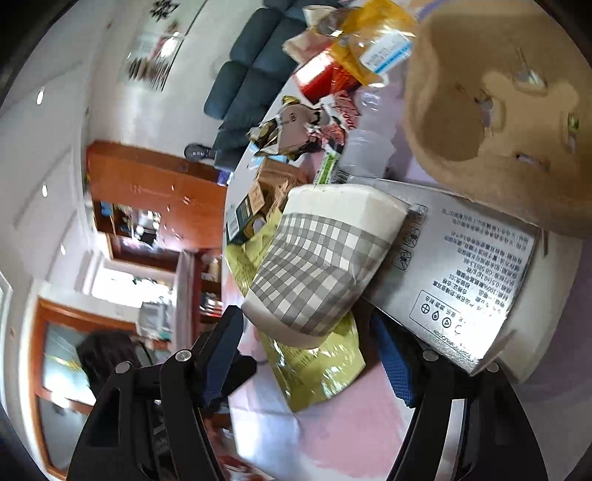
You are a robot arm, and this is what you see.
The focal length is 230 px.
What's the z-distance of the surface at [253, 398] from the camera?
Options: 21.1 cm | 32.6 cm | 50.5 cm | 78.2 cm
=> 21.1 cm
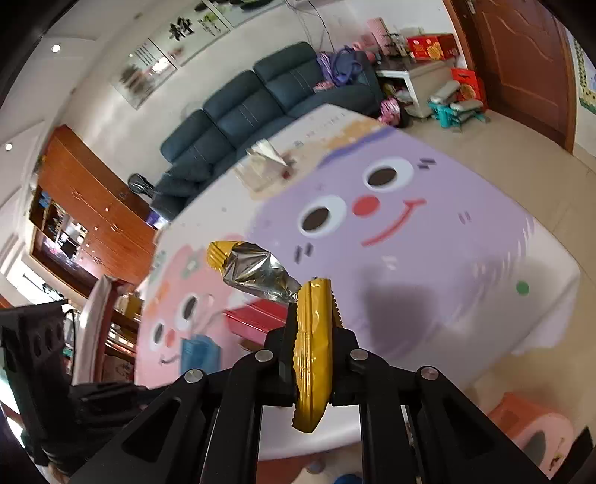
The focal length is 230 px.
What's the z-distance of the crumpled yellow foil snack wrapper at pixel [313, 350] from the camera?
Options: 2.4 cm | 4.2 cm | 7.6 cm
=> 7.6 cm
